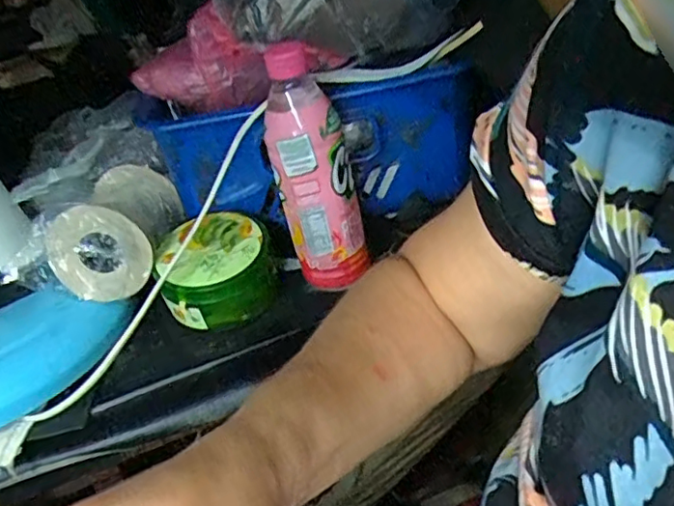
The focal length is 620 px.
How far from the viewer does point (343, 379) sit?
287 mm

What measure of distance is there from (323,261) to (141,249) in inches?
6.05

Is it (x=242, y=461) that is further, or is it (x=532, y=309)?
(x=532, y=309)

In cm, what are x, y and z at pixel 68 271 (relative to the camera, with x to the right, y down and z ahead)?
(-22.8, 1.6, 52.4)

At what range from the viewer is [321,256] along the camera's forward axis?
1.726 ft

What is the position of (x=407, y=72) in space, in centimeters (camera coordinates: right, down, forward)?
(6.1, -15.6, 53.3)

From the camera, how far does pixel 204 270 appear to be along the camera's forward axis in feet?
1.695

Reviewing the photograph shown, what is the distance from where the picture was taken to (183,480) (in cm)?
19.6

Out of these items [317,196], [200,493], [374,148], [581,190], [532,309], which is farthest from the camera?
[374,148]

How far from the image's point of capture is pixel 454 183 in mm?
591

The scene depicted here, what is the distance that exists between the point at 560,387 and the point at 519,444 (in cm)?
9.5

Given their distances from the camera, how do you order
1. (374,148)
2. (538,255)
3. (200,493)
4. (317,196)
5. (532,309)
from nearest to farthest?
(200,493), (538,255), (532,309), (317,196), (374,148)

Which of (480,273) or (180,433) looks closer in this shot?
(480,273)

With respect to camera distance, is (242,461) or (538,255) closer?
(242,461)

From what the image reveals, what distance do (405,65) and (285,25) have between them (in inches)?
4.32

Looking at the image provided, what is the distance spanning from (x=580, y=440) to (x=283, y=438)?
109 millimetres

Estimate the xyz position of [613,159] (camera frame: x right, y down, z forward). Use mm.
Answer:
(98, -33, 219)

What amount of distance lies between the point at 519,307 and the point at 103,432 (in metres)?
0.352

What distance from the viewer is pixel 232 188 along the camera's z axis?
0.554 meters

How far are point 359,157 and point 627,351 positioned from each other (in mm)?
371

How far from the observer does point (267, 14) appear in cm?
50.9

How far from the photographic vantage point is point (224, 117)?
52.3cm

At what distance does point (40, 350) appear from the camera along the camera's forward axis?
49.3cm
